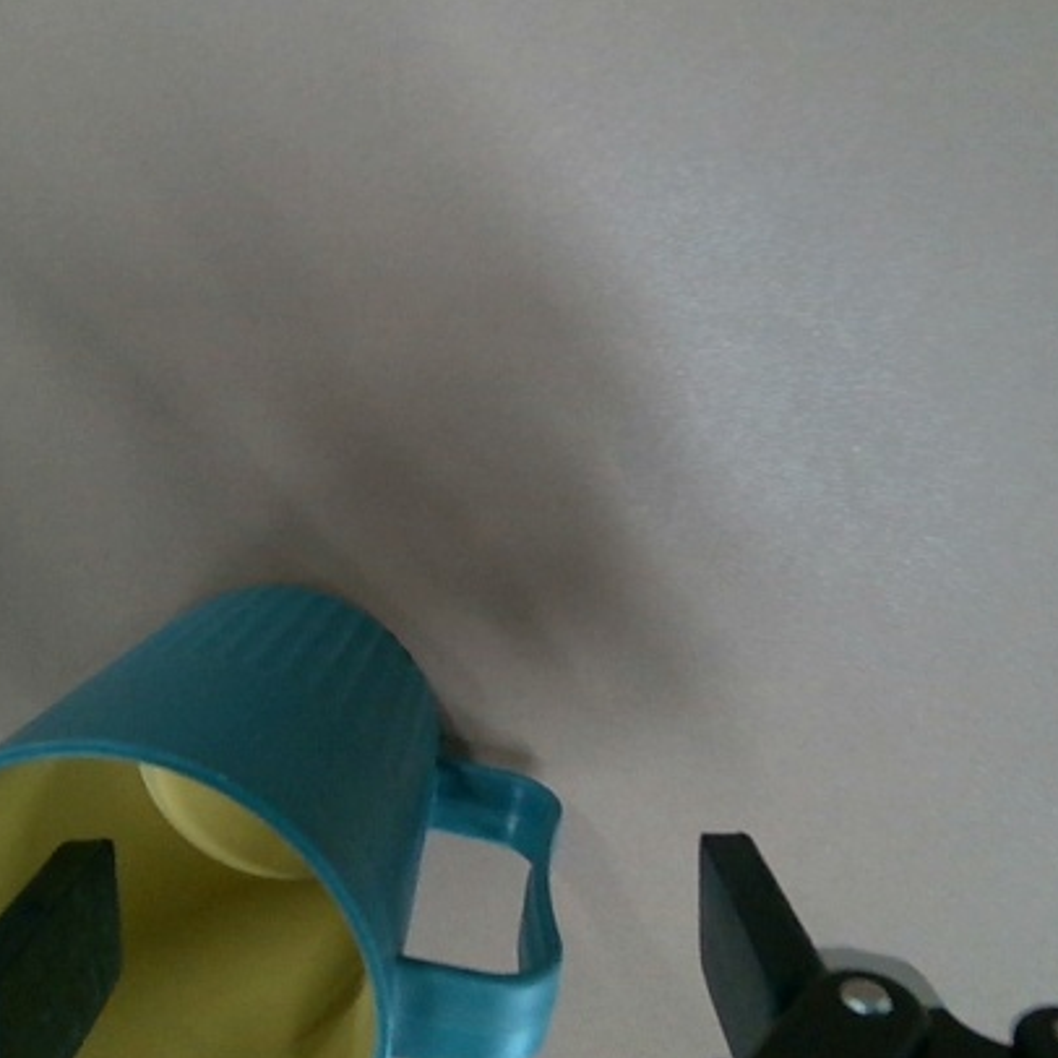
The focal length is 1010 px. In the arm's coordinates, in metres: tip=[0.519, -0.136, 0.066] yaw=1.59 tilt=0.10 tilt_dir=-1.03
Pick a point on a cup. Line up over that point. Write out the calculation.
Cup: pixel (256, 764)
Spot straight below the gripper: (409, 855)
Offset right in the image ≈ -0.022 m
Offset up in the image ≈ 0.018 m
Image right, in the arm's axes = (cos(yaw), sin(yaw)) = (cos(1.59), sin(1.59)) = (-0.019, 1.000)
Image up, in the arm's axes = (-sin(yaw), cos(yaw)) = (-1.000, -0.019)
Move = offset right × image right + offset up × image up = -0.022 × (-0.019, 1.000) + 0.018 × (-1.000, -0.019) = (-0.018, -0.022) m
New position = tip + move = (0.519, -0.136) + (-0.018, -0.022) = (0.501, -0.158) m
Length of the move = √((-0.018)² + (-0.022)²) = 0.028 m
Lined up to begin with (within 0.02 m)? 0.028 ≥ 0.02, so no
